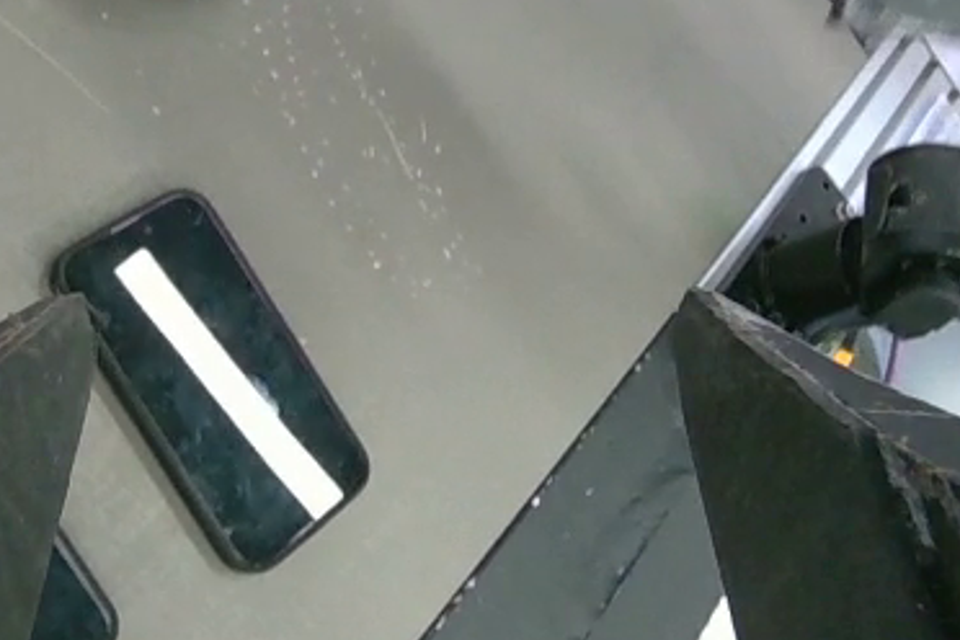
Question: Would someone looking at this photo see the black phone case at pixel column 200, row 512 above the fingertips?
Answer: No.

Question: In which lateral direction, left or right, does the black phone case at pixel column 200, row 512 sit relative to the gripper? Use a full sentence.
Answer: With the gripper as reference, the black phone case at pixel column 200, row 512 sits to the left.

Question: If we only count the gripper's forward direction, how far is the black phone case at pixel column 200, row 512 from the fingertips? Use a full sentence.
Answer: Only counting the approach direction, the black phone case at pixel column 200, row 512 is forward of the fingertip plane by 7.5 centimeters.

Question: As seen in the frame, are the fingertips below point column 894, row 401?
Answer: No.

